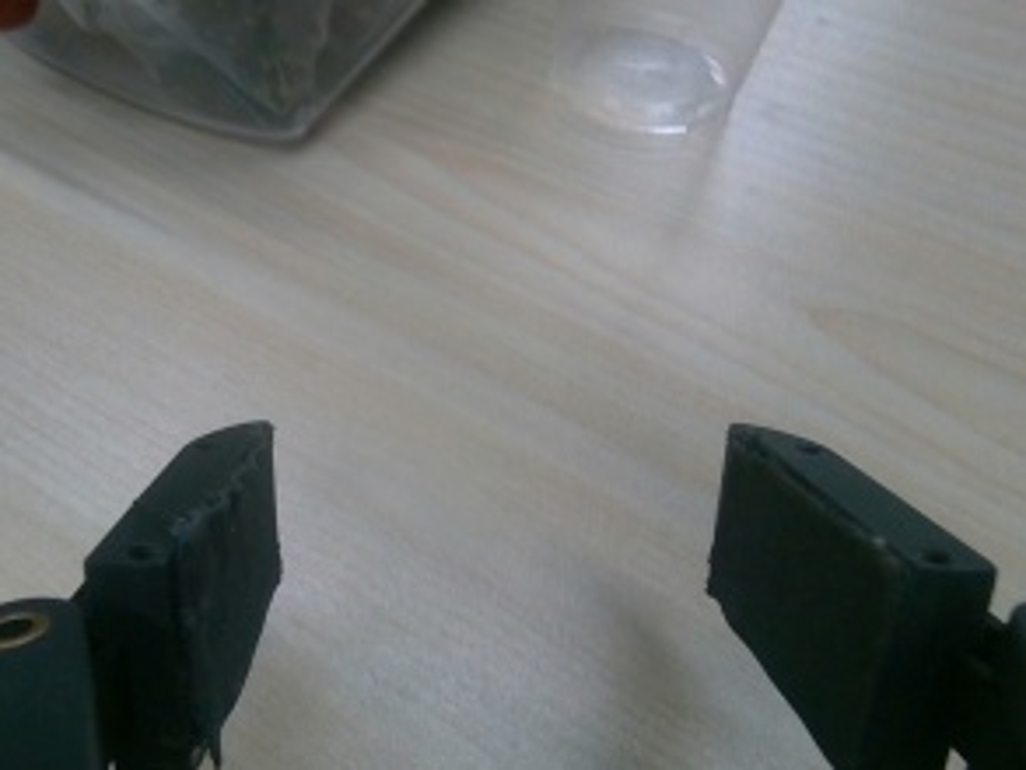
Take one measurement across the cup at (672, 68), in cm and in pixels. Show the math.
Physical size ~ 4.6 cm
Edges: (555, 68), (747, 68)
Size in pixels = 747 - 555 = 192 px
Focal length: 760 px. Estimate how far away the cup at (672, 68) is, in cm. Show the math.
Distance = focal length * physical size / size in pixels = 760 * 4.6 / 192 = 18.2 cm
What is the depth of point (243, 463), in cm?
8.3
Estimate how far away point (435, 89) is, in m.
0.194
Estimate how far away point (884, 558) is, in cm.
6.6
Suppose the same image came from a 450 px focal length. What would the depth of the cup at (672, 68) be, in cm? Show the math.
Distance = focal length * physical size / size in pixels = 450 * 4.6 / 192 = 10.8 cm
